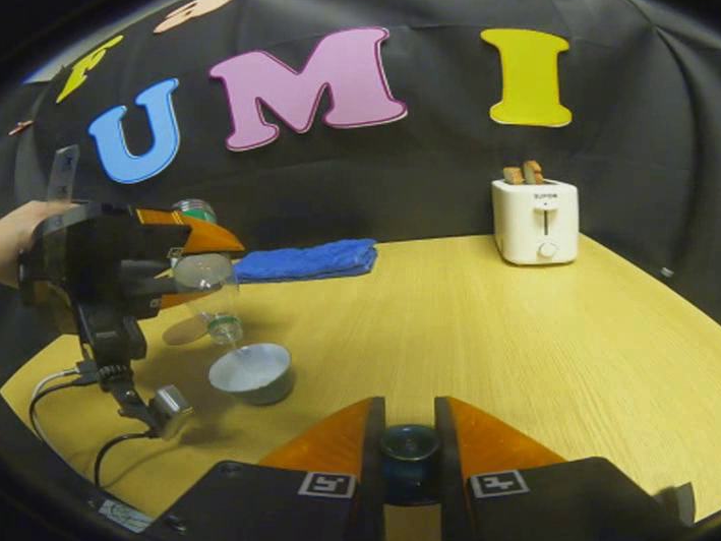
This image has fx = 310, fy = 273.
Input: Depth to the blue cloth located at [306, 261], please. No need to be exact.
Output: That's 23 in.
Input: Need depth of the white toaster located at [534, 219] from the camera. No need to be exact.
Output: 15 in from the camera.
Input: Please report the distance between the lens and the teacup lid located at [409, 455]. No need to be exact.
Output: Approximately 4 in.
Input: From this vantage point, how far off is the spot at [407, 473]? No need to be exact.
Output: Approximately 3 in.
Input: camera distance: the spot at [569, 342] less than the spot at [306, 463]?
Output: no
Input: what is distance of the spot at [403, 369] to the camera
No need to be exact.
Output: About 11 in from the camera.
Input: So how far away from us is the spot at [158, 381] in this picture? No need to be exact.
Output: It's roughly 12 in from the lens.
Input: Depth reading at the spot at [522, 259]? No need to be exact.
Output: About 17 in from the camera.
